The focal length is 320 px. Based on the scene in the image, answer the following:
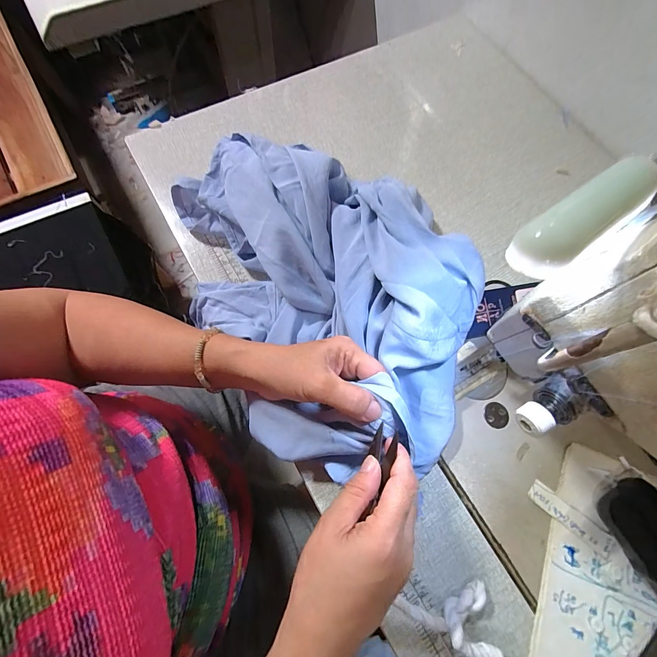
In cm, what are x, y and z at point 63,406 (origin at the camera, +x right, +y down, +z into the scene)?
(-18.5, 5.4, 22.5)

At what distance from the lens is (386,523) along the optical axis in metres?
0.192

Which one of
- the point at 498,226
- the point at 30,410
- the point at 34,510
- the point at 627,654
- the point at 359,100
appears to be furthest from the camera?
the point at 359,100

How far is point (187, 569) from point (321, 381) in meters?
0.205

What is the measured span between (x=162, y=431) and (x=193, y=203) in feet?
0.801

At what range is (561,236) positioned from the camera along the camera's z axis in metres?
0.118

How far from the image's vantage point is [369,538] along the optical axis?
189mm

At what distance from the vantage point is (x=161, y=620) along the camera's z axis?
213 millimetres

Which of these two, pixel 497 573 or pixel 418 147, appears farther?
pixel 418 147

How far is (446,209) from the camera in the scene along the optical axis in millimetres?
387

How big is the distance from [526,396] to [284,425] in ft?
0.781

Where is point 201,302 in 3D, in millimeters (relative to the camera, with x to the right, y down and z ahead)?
(-133, -27, 337)

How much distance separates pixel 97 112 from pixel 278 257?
1.489m

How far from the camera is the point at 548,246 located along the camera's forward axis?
4.64 inches

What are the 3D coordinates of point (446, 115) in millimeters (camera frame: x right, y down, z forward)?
(158, -284, 431)

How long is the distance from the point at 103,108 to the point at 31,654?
168.1 centimetres

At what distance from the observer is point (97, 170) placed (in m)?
1.238

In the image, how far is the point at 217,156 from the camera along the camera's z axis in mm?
333

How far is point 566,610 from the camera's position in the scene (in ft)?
0.876

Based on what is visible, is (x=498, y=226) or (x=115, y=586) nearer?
(x=115, y=586)

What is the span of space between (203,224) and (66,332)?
161mm

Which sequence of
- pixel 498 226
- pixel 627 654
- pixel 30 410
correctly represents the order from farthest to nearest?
pixel 498 226
pixel 627 654
pixel 30 410
